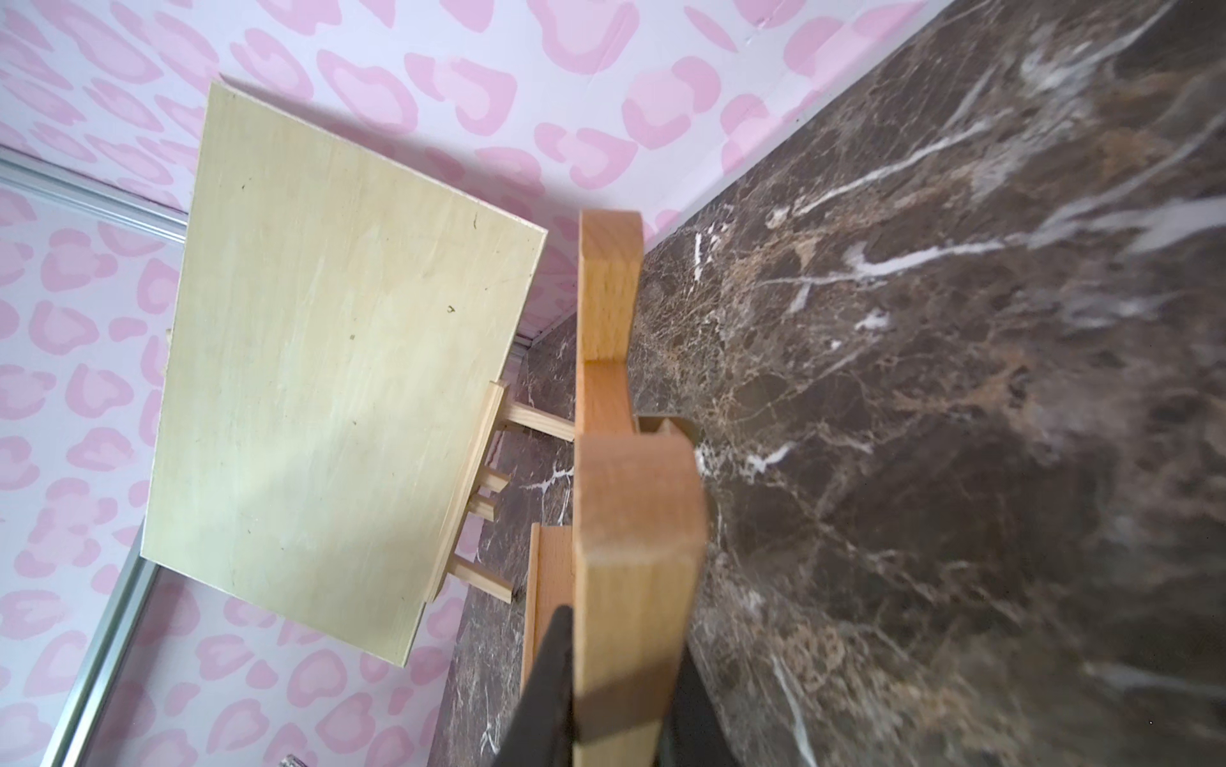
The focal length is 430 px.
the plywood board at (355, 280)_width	29.5 cm
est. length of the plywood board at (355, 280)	44.1 cm
